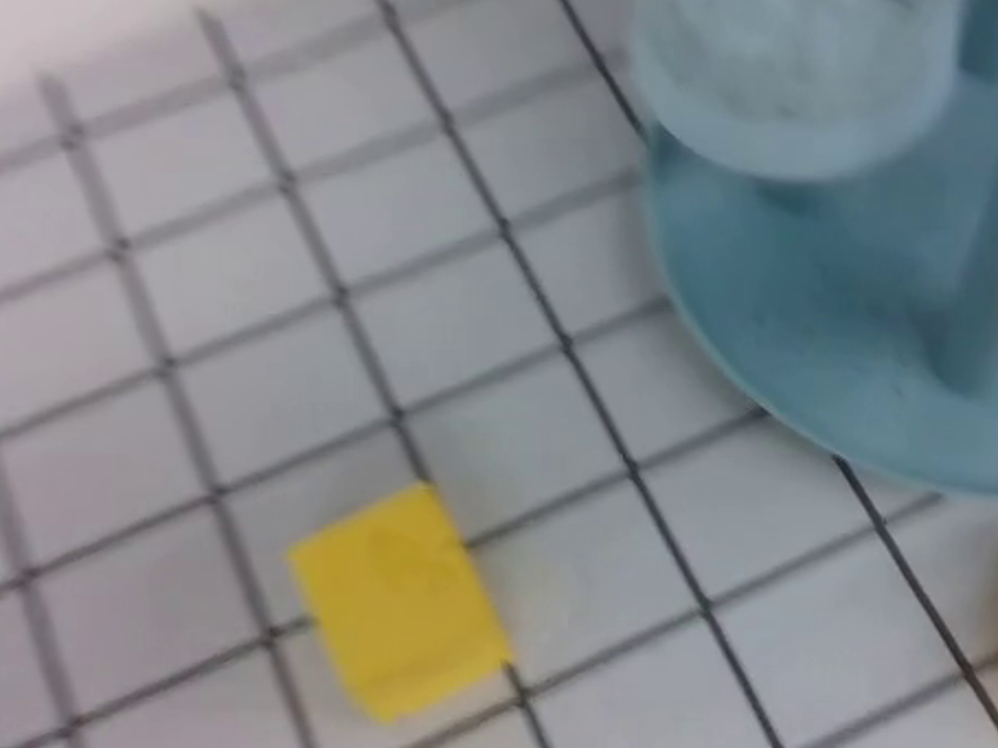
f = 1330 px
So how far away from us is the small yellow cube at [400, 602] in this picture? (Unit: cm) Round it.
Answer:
29
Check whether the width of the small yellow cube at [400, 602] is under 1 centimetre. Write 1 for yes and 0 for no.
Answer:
0
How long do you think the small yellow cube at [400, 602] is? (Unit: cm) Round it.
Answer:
5
